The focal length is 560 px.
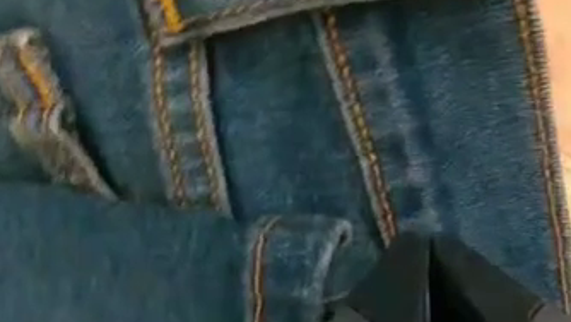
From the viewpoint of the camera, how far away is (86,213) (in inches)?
7.46

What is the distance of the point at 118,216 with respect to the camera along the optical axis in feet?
0.608

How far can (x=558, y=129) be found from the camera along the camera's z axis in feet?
0.516

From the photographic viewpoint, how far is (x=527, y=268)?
13.7 centimetres

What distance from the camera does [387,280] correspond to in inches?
3.06

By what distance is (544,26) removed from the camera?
15.5 centimetres

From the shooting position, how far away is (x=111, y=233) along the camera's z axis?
0.609ft

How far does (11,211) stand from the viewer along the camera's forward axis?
20.0 centimetres

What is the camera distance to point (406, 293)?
0.073 meters
